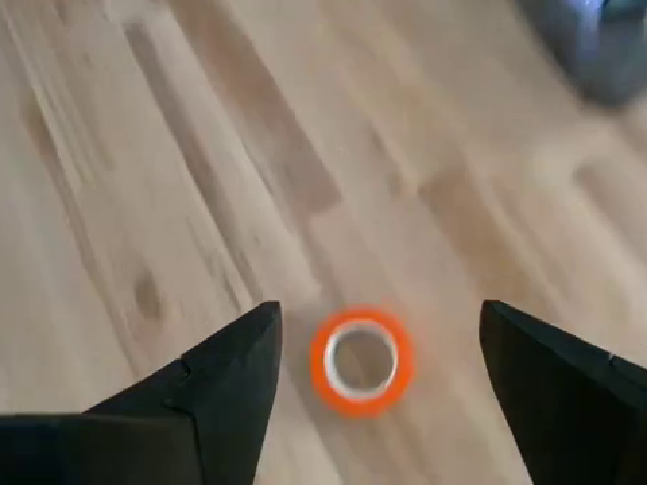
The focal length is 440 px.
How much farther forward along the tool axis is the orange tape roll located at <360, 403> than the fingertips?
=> 0.104 m.
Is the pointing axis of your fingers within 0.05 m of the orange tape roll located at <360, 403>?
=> Nope.
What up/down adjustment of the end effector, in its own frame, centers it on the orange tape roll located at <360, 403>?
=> Down 0.114 m.
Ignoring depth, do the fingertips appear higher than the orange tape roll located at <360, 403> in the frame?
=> Yep.
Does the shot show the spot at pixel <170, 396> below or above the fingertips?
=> Below.
